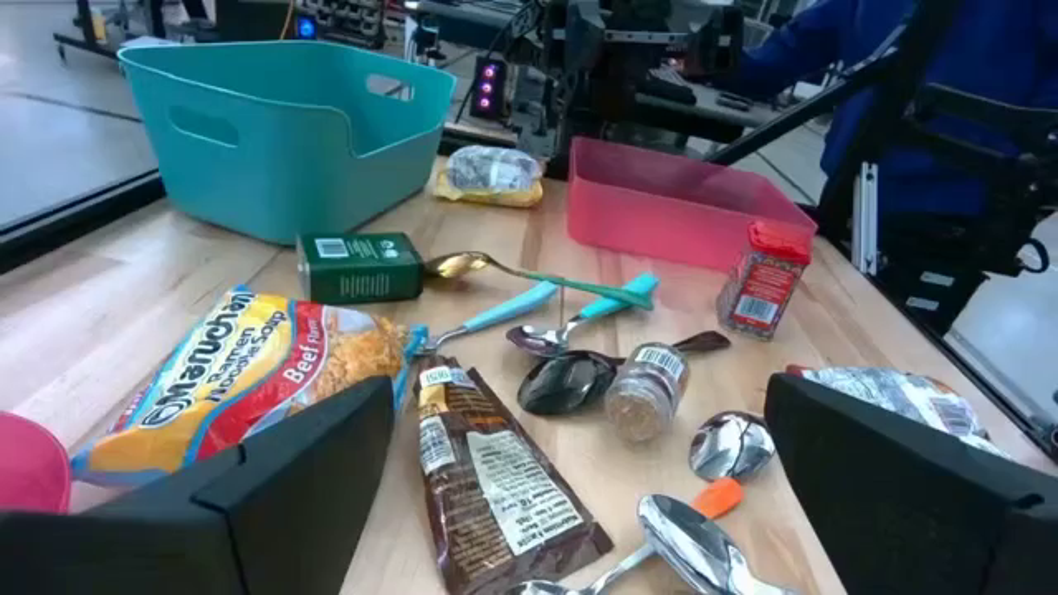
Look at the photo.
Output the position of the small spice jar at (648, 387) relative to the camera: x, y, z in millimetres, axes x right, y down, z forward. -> (65, 48, 305)
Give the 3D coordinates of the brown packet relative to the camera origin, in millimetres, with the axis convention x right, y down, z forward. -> (-8, 104, 246)
